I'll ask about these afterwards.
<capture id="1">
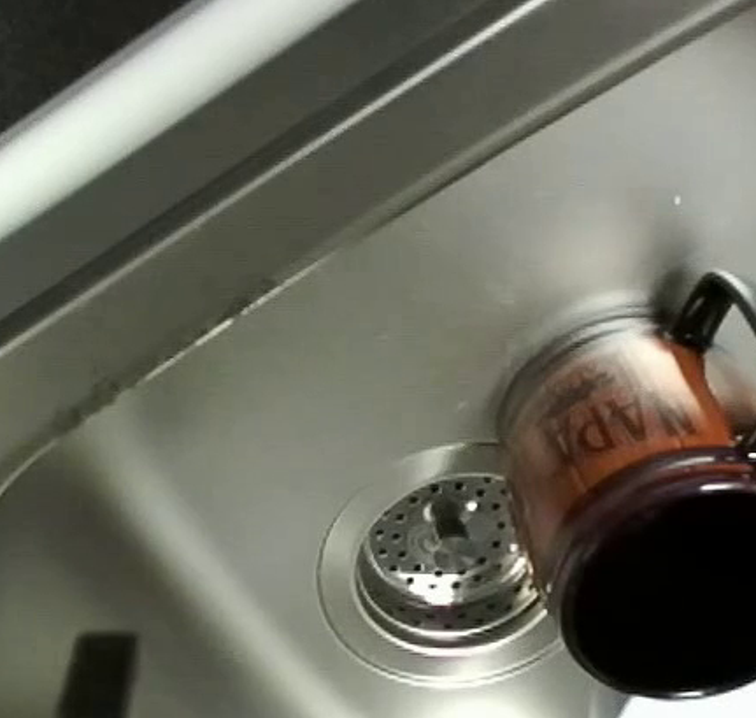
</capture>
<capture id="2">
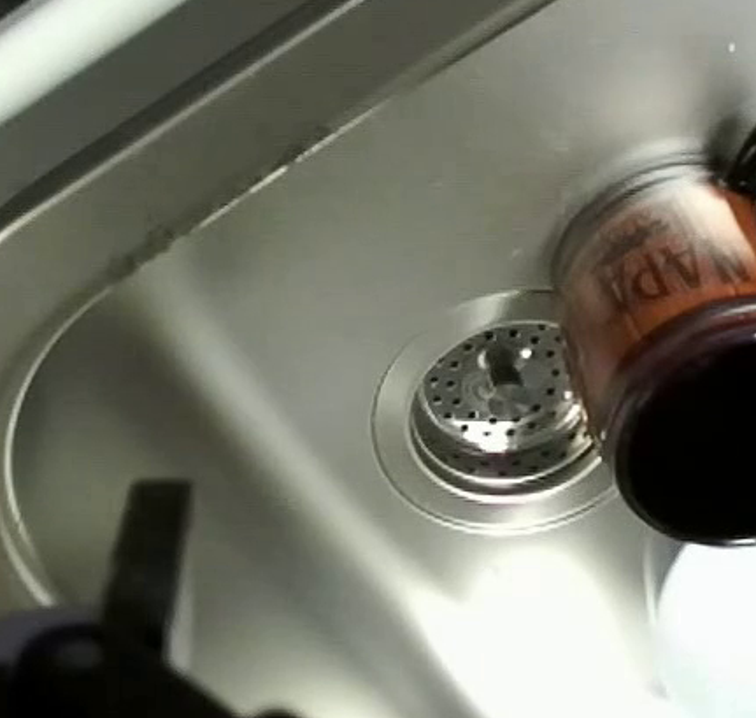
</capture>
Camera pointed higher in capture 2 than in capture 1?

No.

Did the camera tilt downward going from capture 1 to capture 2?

Yes.

